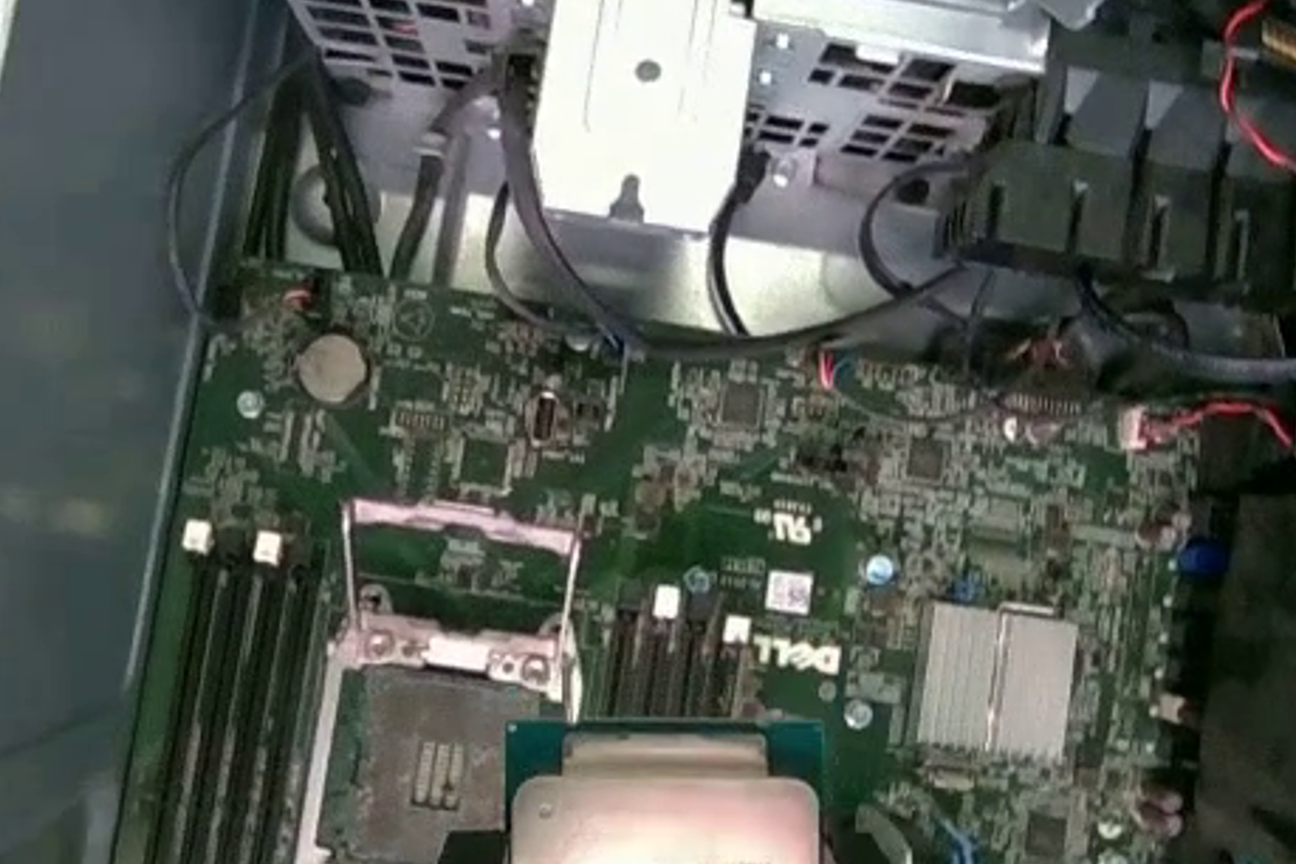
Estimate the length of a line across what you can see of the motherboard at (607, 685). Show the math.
Physical size ≈ 30.4 cm
Endpoints: (153, 619), (1159, 766)
Apparent size = √((1159 − 153)² + (766 − 619)²) = 1017 px
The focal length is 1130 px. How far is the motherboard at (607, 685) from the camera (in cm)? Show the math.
Distance from the camera = focal length × physical size ÷ apparent size = 1130 × 30.4 ÷ 1017 = 33.8 cm
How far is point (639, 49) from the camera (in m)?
0.264
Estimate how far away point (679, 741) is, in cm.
16.1
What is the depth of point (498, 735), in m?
0.328
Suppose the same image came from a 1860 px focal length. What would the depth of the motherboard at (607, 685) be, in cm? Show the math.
Distance from the camera = focal length × physical size ÷ apparent size = 1860 × 30.4 ÷ 1017 = 55.6 cm
